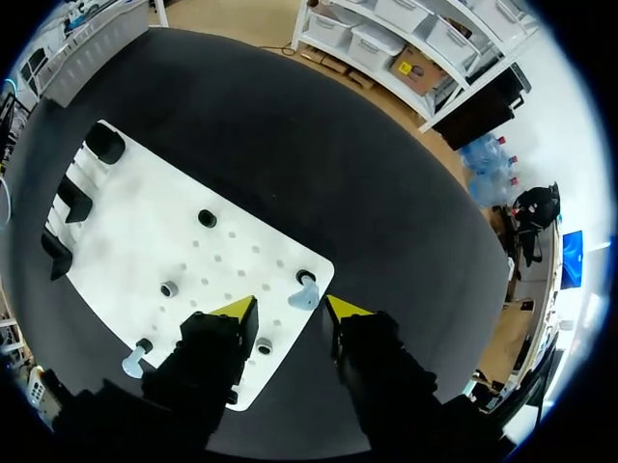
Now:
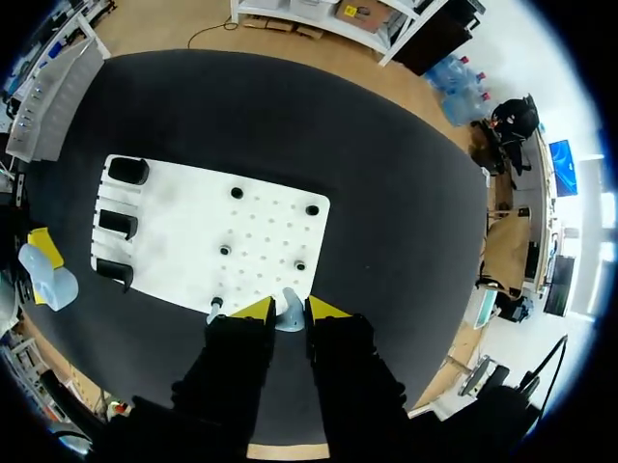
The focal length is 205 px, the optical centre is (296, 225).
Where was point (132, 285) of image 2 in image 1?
[68, 275]
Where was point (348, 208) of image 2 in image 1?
[355, 286]
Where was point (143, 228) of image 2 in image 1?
[95, 216]
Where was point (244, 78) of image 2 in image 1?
[274, 81]
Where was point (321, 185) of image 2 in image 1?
[327, 242]
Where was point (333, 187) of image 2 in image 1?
[344, 251]
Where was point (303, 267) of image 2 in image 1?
[268, 351]
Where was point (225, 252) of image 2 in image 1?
[166, 292]
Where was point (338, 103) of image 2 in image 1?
[379, 143]
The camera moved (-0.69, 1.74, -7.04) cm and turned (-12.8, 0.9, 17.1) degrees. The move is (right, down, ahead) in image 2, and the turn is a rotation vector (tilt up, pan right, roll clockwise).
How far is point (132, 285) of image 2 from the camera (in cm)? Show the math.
Match in image 1: (68, 275)
Lens distortion: too large to triangulate
Estimated depth ~ 18.3 cm
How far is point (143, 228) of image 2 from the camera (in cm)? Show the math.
Match in image 1: (95, 216)
Lens distortion: too large to triangulate
Estimated depth ~ 18.5 cm
